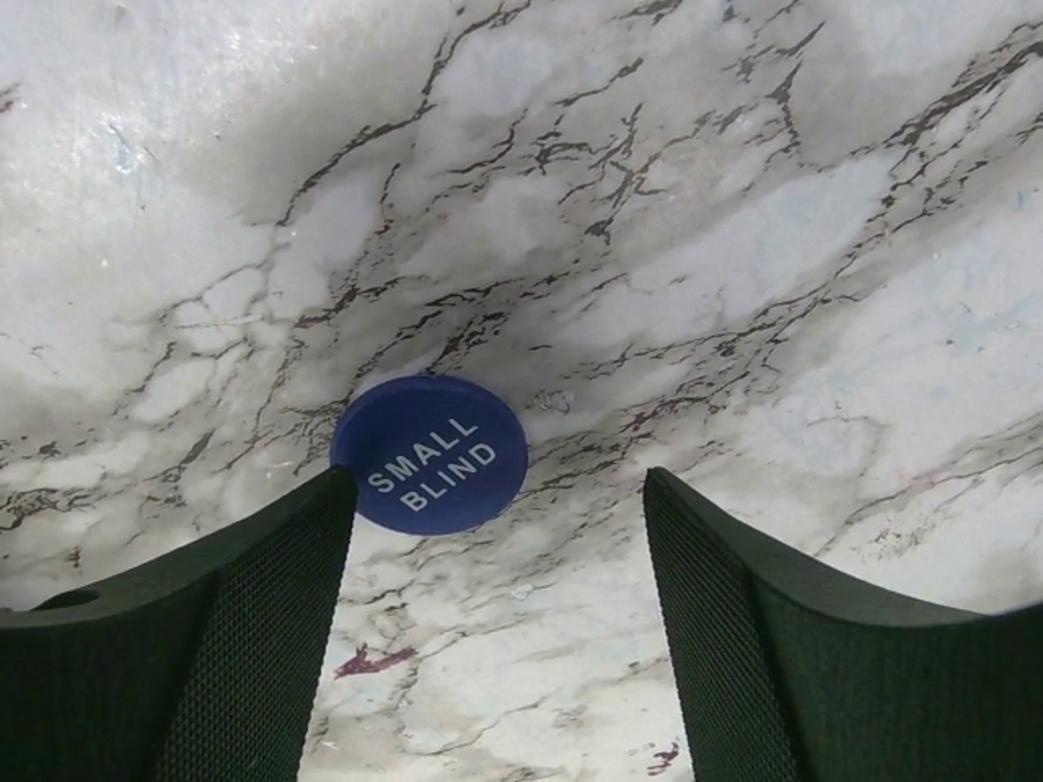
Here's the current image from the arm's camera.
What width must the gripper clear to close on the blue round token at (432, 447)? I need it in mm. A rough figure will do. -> around 47 millimetres
